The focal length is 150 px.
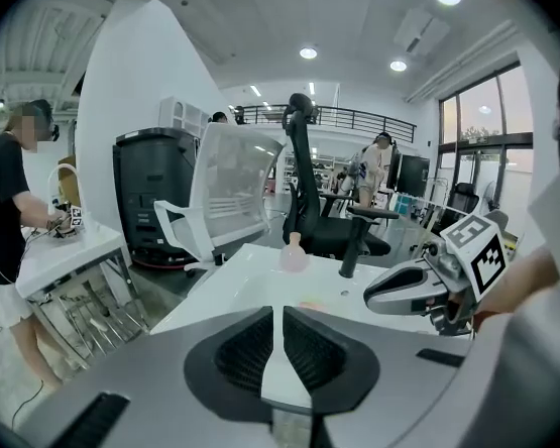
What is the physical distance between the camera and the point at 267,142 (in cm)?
65.3

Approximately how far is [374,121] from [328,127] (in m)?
1.763

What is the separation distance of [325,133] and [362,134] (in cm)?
131.7

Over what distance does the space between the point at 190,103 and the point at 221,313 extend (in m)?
3.100

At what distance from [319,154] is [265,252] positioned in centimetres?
570.3

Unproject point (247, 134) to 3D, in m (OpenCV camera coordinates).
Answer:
(-0.122, -0.346, 0.539)

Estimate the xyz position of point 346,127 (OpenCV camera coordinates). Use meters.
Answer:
(2.368, -3.458, 4.755)

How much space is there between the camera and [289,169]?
5.502 m

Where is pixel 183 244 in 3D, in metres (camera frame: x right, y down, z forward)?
(-0.480, 0.099, 0.676)

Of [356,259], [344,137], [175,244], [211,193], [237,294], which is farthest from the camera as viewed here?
[344,137]

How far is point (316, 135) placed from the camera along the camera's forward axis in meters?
5.054

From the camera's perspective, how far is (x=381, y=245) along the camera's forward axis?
2.387 ft

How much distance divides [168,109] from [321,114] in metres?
5.154

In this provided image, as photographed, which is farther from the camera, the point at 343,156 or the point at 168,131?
the point at 343,156

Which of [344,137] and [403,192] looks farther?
[344,137]

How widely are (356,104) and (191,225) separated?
262.45 inches

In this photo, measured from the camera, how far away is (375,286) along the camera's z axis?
0.200 meters

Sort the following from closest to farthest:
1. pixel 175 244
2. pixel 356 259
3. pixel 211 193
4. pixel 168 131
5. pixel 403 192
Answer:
pixel 356 259 < pixel 211 193 < pixel 175 244 < pixel 168 131 < pixel 403 192

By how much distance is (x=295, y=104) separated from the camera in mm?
682

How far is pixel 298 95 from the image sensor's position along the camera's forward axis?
2.085ft

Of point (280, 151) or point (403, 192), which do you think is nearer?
point (280, 151)

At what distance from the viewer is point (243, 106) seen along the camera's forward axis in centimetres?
555.3

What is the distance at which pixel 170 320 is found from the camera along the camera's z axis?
0.218m
